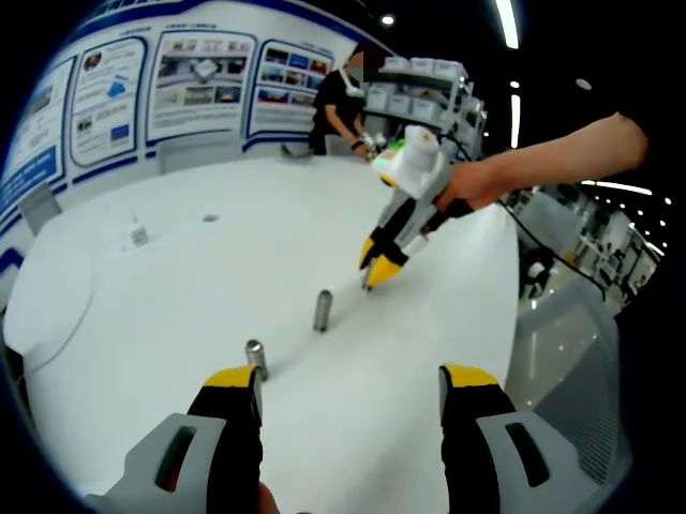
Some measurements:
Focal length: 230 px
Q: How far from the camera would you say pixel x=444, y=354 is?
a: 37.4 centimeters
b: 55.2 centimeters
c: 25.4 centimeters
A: c
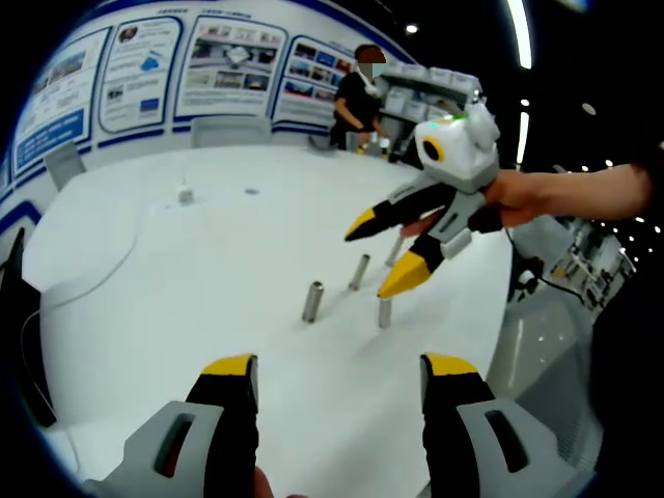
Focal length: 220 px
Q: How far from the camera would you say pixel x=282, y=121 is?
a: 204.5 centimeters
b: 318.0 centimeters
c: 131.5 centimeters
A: a
